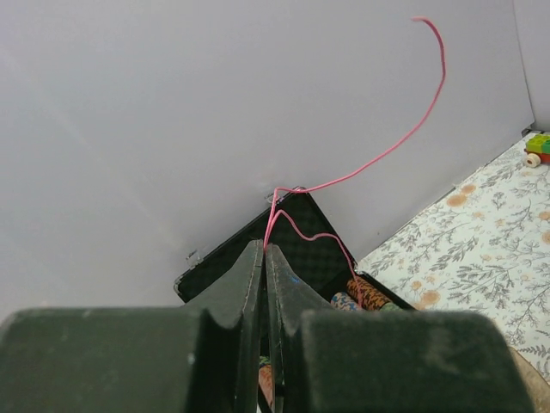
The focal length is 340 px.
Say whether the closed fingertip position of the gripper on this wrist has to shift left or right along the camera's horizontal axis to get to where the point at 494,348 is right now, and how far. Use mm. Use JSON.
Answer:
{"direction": "right", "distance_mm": 23}

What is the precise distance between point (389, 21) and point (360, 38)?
0.214 feet

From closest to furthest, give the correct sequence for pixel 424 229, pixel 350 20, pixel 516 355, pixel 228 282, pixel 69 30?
pixel 228 282
pixel 516 355
pixel 69 30
pixel 350 20
pixel 424 229

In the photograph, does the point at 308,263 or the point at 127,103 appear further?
the point at 308,263

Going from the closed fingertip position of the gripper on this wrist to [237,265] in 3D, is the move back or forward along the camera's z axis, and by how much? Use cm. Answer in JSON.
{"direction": "back", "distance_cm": 3.8}

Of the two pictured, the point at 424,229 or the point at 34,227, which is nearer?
the point at 34,227

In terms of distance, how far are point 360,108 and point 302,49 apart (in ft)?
0.524

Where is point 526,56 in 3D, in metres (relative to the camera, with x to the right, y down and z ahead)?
(0.549, -0.325, 0.708)

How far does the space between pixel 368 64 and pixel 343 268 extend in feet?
1.288

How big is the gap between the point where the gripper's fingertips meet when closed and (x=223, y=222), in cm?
49.7

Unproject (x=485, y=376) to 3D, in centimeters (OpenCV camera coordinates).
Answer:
(2.0, 1.5, 3.0)

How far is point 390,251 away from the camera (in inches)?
28.06

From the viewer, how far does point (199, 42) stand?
20.93 inches

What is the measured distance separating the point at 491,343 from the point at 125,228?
61.8cm

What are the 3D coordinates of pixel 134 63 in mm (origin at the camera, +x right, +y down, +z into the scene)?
(-206, -225, 514)

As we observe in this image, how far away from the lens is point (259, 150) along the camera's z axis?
2.020 ft

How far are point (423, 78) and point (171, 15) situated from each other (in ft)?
1.587

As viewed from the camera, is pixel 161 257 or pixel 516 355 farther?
pixel 161 257

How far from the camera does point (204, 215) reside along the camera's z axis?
624 millimetres

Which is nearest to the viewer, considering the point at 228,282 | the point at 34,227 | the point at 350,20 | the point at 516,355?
the point at 228,282

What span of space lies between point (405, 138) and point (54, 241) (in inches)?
26.71

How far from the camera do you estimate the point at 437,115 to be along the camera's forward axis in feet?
2.309

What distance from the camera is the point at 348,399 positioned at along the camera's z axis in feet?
0.095

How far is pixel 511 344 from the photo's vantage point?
0.462 meters

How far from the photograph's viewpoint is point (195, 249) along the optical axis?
0.639 m

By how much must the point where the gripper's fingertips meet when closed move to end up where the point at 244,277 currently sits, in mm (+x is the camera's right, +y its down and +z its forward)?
(-6, 2, -50)

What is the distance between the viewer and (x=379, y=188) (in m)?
0.720
